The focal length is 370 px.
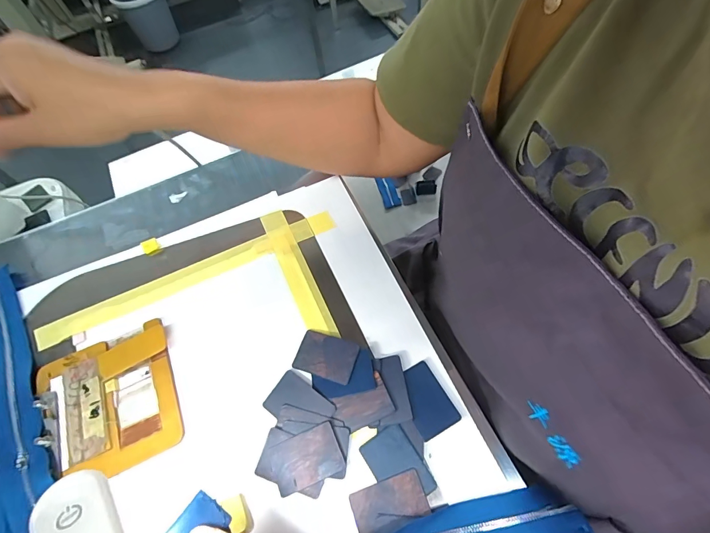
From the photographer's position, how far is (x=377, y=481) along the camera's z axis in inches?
10.58

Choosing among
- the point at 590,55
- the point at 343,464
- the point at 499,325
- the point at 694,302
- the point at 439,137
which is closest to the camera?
the point at 694,302

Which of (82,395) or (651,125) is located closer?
(651,125)

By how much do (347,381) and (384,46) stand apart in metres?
2.007

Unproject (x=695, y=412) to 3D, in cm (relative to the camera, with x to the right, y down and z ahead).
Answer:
(14.0, 6.0, 15.4)

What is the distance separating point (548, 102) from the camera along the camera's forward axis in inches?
7.74

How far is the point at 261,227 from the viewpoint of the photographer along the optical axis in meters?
0.387

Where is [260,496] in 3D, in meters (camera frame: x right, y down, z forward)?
(-0.069, 0.168, 0.273)

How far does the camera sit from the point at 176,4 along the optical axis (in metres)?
2.068

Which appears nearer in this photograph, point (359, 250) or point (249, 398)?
point (249, 398)

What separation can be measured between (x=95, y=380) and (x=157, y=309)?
2.93 inches

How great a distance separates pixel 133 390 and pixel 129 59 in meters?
2.236

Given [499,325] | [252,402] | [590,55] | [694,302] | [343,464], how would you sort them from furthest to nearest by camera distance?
[252,402] → [343,464] → [499,325] → [590,55] → [694,302]

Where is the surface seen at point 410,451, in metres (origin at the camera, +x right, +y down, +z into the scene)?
(0.041, 0.136, 0.276)

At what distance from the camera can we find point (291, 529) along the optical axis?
26.2 cm

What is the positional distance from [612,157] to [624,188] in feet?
0.053

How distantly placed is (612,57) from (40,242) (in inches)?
20.55

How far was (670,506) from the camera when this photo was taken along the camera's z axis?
172 millimetres

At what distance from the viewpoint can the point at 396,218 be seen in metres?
0.702

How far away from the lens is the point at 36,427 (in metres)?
0.295

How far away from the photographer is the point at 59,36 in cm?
212.1

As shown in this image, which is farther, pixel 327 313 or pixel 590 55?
pixel 327 313

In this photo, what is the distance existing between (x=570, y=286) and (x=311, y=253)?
234 millimetres
